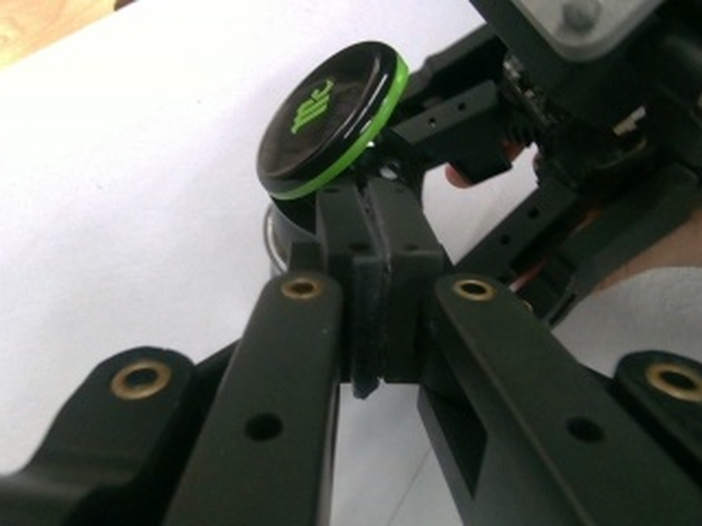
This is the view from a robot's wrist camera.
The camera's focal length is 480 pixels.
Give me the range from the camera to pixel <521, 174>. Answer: About 27.4 cm
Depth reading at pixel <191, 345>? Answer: About 19.5 cm
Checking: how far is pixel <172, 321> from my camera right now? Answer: About 19.9 cm
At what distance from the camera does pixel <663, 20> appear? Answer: About 9.0 cm
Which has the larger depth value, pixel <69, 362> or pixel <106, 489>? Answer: Pixel <69, 362>
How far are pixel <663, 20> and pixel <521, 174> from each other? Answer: About 18.8 cm
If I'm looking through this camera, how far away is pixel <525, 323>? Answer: About 7.3 cm
